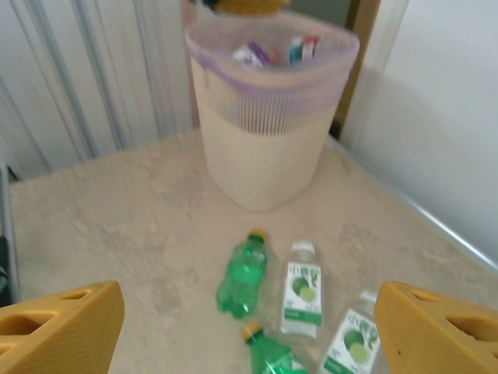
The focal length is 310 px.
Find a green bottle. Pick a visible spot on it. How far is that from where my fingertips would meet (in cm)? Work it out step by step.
Where the fingertips would meet: pixel (249, 295), depth ≈ 9.4 cm
Green bottle: pixel (237, 290), depth ≈ 44.4 cm
Ahead = object depth - fingertip depth = 44.4 - 9.4 = 35.0 cm
Right of the fingertips ≈ -1.4 cm
Down from the fingertips ≈ 11.8 cm
Distance = √(ahead² + right² + down²) = √(35.0² + (-1.4)² + 11.8²) = 37.0 cm
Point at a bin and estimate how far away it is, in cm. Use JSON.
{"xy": [265, 117], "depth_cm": 44.1}
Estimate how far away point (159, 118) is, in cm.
83.3
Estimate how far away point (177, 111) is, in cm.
84.7
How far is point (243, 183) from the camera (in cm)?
56.5
